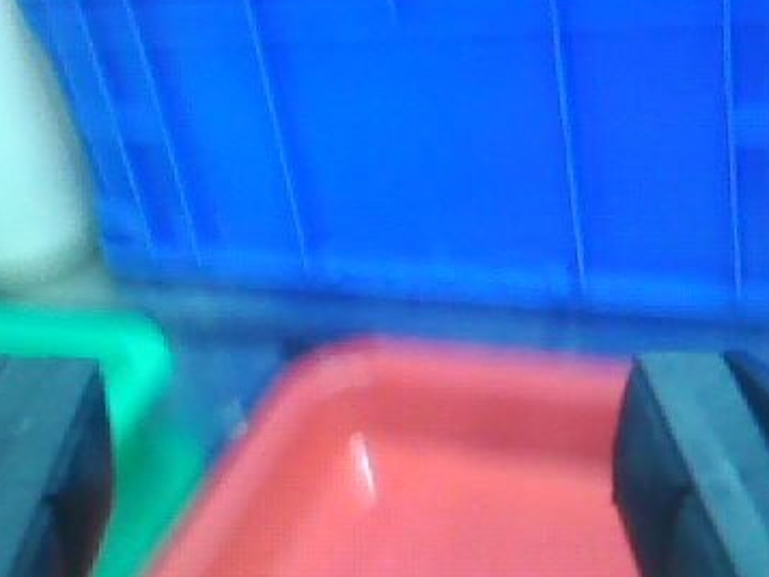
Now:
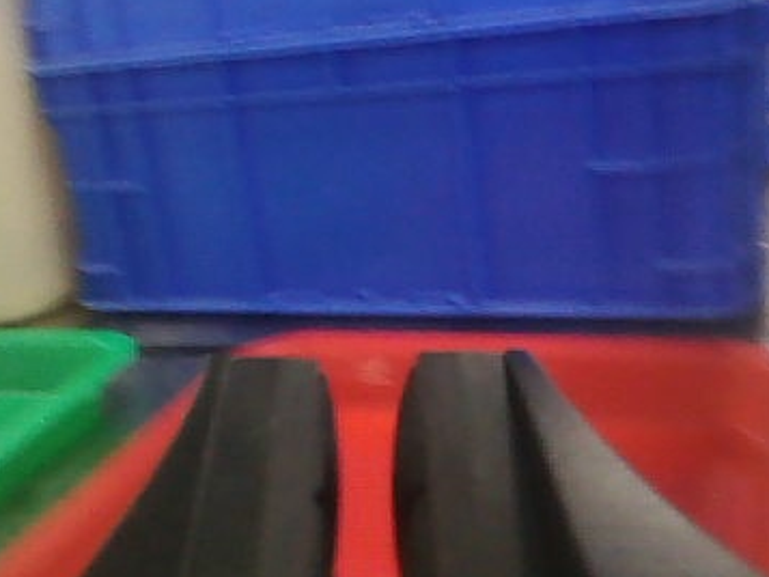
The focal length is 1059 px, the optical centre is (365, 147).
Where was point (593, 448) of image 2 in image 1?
on the gripper
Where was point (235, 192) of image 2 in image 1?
[271, 136]
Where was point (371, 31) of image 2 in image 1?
out of view
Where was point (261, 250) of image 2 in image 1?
[304, 203]
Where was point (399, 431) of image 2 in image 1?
on the gripper
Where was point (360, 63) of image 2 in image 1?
out of view
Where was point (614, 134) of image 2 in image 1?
[762, 88]
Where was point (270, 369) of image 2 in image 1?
on the gripper
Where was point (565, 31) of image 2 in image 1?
out of view
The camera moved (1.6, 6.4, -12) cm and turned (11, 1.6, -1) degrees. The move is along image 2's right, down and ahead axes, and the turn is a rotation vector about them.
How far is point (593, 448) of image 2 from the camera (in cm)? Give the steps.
Match in image 1: it moves with the camera, so can't triangulate
Depth ≈ 9.1 cm
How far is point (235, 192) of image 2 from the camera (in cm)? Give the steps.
Match in image 1: (271, 136)
Lens distortion: small
With the camera's turn undone = (271, 136) rotated by (-11, -1.6, 1) degrees = (238, 340)
Shift in y = 340 − 192 = 148 px
Pixels from centre = 340 − 147 = 193 px
Depth = (focal length × move down − pixels from centre × move ahead) ÷ shift = (1059 × 6.4 − 193 × (-12)) ÷ 148 = (6777.6 − (-2316)) ÷ 148 = 9093.6 ÷ 148 = 61.4 cm
